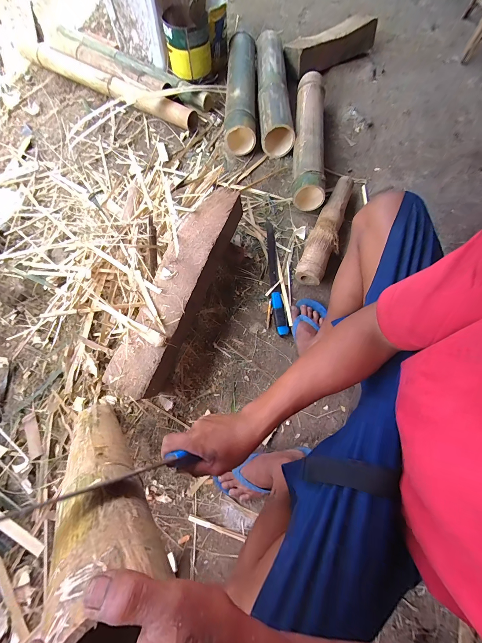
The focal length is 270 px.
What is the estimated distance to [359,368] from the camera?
0.37 metres

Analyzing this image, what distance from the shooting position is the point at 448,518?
246 mm

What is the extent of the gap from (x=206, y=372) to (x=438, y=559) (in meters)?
0.59

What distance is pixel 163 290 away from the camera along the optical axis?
25.70 inches

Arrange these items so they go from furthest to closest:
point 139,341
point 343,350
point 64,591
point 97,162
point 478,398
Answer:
1. point 97,162
2. point 139,341
3. point 343,350
4. point 478,398
5. point 64,591

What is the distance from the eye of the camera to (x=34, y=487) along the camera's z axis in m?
0.67

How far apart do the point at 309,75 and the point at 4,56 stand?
1456mm

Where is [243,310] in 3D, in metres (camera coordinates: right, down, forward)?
(0.007, -0.033, 0.811)

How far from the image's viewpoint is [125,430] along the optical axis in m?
0.71

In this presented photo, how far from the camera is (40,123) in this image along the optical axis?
109.9cm

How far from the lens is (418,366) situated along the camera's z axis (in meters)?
0.29

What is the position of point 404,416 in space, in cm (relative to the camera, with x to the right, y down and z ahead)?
(19.4, 11.2, 31.8)

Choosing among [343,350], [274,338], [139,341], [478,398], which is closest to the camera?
[478,398]

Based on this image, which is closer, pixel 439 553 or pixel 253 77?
pixel 439 553

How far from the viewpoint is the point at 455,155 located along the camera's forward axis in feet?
3.50

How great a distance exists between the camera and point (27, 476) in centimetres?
67.4

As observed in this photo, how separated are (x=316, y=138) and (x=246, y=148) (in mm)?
255

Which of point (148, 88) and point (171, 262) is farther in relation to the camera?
point (148, 88)

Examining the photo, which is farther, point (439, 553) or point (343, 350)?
point (343, 350)

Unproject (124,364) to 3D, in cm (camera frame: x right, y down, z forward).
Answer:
(-27.1, 10.0, 62.6)

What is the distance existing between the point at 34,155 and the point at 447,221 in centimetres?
153.3

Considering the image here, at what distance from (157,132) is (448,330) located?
128.3cm

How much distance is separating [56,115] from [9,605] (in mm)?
1587
